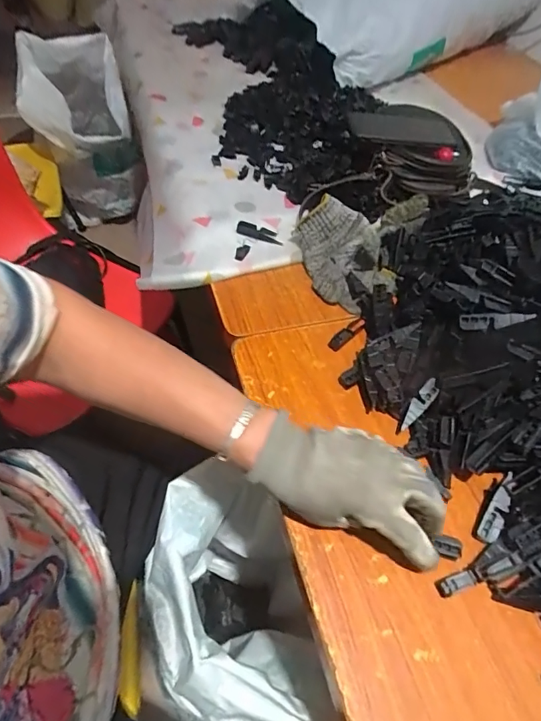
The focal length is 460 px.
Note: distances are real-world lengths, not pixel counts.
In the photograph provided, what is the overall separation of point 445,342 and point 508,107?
590 millimetres

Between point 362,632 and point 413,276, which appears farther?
point 413,276

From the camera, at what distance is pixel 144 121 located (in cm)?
83.4

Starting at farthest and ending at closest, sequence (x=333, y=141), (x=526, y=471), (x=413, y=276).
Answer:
(x=333, y=141)
(x=413, y=276)
(x=526, y=471)

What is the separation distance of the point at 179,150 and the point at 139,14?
612 millimetres

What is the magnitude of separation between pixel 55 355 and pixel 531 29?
1.366 m

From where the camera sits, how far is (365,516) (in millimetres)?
348

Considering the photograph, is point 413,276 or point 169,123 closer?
point 413,276

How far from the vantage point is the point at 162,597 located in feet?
1.684

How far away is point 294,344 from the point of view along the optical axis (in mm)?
520

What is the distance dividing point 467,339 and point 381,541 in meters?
0.219

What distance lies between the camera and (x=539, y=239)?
18.73 inches

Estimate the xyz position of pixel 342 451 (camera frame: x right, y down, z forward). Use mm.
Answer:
(59, 74, 369)

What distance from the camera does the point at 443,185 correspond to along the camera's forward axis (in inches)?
27.18

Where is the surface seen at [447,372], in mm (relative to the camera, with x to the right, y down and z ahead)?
(180, 12, 462)

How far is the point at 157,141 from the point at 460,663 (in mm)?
806

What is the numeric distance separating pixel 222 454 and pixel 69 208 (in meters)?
1.271

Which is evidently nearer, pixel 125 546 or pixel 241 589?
pixel 125 546

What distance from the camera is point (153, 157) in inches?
29.98

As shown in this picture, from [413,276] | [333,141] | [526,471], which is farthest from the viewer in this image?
[333,141]

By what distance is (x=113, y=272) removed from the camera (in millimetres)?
819

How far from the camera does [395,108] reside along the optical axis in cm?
73.7

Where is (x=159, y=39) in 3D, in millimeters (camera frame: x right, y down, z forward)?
(-240, -696, 989)
